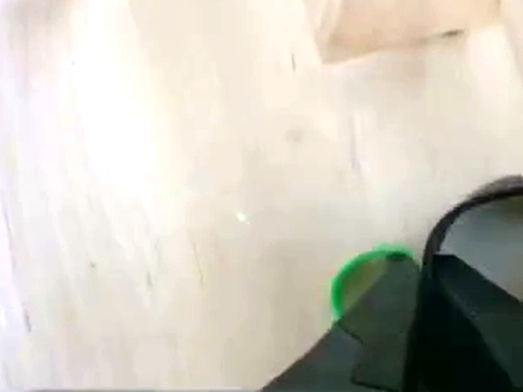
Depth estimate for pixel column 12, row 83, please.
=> It's 5.1 inches away.
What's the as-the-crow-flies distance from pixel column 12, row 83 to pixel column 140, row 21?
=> That's roughly 1.2 inches.
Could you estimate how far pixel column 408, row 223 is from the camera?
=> Pixel column 408, row 223 sits about 4.5 inches away.
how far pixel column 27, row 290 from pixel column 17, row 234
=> approx 0.5 inches
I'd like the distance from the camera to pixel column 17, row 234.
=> Approximately 4.9 inches.
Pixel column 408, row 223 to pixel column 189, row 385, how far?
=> They're about 2.2 inches apart.
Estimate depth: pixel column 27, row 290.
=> About 4.8 inches.
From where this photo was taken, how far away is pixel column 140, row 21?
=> 5.1 inches from the camera.
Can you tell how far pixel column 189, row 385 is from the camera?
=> I'd say 4.5 inches.
